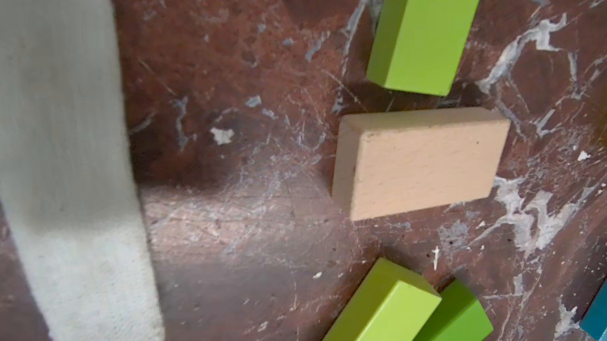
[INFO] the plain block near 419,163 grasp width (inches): 1.3
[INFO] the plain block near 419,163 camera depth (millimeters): 128
